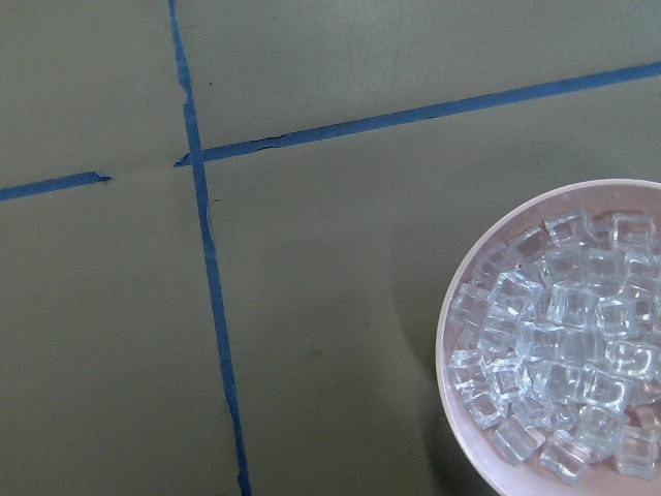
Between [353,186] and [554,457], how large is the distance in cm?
23.4

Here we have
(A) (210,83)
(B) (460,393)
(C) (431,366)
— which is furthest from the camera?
(A) (210,83)

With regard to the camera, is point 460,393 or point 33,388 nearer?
point 460,393

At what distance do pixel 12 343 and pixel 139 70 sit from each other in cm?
25.0

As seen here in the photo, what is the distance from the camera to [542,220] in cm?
31.8

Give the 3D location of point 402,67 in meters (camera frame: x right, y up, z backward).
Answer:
(0.056, 0.141, -0.378)

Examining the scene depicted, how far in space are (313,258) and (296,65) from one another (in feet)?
0.513

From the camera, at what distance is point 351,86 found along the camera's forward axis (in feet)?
1.248

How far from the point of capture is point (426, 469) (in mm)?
363

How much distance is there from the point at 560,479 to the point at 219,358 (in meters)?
0.256

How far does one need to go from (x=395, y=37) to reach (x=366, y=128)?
76mm

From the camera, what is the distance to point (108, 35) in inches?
15.71

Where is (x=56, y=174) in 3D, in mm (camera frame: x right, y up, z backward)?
(-230, 60, -398)

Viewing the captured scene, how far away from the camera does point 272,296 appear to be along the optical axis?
379 mm

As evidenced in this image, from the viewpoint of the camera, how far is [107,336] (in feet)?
1.275

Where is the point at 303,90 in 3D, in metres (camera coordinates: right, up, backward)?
(-0.023, 0.125, -0.383)

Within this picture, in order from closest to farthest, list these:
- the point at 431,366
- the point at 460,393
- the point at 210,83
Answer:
the point at 460,393 < the point at 431,366 < the point at 210,83

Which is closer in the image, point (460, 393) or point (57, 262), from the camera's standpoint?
point (460, 393)

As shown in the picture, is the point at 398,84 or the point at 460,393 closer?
the point at 460,393

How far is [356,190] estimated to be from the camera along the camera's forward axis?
1.235 ft

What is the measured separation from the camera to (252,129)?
1.265 feet

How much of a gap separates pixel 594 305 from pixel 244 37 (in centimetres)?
32.8

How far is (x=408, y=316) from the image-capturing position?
1.212ft
